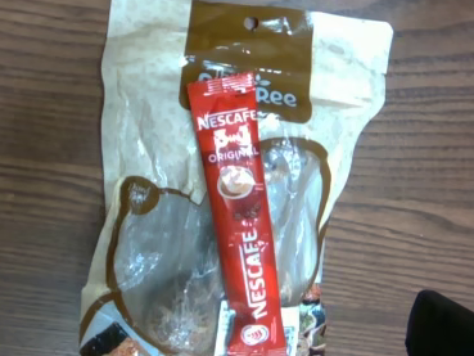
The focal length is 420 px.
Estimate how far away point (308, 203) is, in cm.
23.3
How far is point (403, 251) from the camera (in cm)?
25.8
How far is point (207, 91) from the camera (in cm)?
20.6
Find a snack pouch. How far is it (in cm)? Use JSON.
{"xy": [157, 332], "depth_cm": 23.0}
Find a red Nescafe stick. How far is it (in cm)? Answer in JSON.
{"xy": [222, 97], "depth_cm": 20.6}
